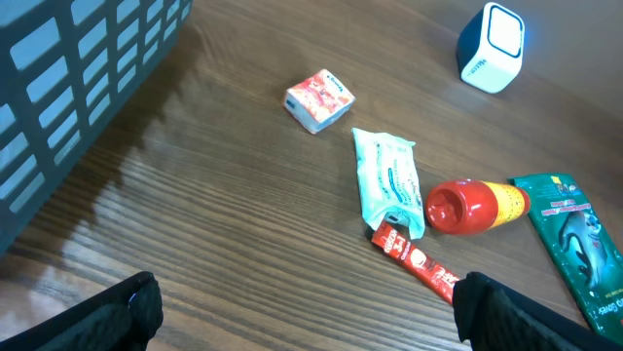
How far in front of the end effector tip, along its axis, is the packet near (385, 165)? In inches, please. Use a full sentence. Along the tool axis, the packet near (385, 165) sits beyond the tool tip by 9.3 in.
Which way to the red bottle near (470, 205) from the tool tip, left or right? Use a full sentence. With respect to the fingers, the red bottle near (470, 205) is located on the right.
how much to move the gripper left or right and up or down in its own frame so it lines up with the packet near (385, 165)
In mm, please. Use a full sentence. The sideways and vertical offset from the gripper's axis to the packet near (385, 165) is 78 mm to the right and 65 mm down.
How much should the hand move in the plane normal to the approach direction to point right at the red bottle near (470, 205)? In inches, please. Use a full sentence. To line the gripper up with the red bottle near (470, 205) in its own frame, it should move 6.3 in to the right and 3.7 in down.
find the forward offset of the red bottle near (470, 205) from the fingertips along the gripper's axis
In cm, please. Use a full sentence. Only counting the approach direction, the red bottle near (470, 205) is forward of the fingertip plane by 20.3 cm.
